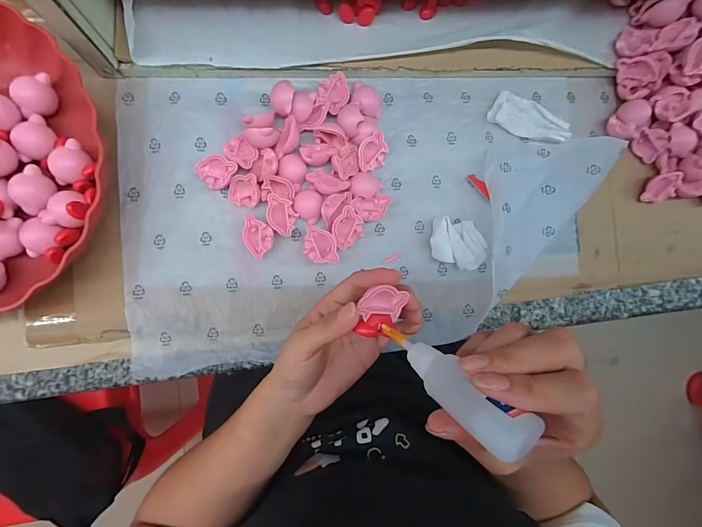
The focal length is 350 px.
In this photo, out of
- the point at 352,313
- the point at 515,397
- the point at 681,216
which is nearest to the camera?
the point at 515,397

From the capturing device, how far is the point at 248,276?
303mm

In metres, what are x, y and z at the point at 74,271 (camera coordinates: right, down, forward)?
(-0.233, 0.007, 0.292)

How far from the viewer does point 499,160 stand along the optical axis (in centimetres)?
31.9

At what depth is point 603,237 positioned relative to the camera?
1.165 ft

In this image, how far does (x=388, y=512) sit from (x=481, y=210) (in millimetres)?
259

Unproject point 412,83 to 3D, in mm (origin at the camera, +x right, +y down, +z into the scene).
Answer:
(59, -173, 333)

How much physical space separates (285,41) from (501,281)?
286mm

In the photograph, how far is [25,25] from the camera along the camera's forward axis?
0.262 metres

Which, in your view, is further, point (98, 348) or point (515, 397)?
point (98, 348)

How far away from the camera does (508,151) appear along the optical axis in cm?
32.6

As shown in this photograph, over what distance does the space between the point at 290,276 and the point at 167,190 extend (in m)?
0.129

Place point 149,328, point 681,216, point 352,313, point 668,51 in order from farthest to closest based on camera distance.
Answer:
1. point 681,216
2. point 668,51
3. point 149,328
4. point 352,313

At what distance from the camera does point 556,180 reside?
31.7 cm

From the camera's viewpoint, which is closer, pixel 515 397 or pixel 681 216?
pixel 515 397

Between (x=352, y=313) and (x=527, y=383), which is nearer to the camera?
(x=527, y=383)

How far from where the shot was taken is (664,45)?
0.323 meters

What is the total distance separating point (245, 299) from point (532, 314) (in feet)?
0.915

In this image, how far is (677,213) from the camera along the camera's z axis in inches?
14.19

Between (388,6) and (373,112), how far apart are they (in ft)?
0.337

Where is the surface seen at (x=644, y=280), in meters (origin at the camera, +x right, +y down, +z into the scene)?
(0.307, 0.018, 0.362)

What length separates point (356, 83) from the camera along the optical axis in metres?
0.324

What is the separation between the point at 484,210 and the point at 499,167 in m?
0.040
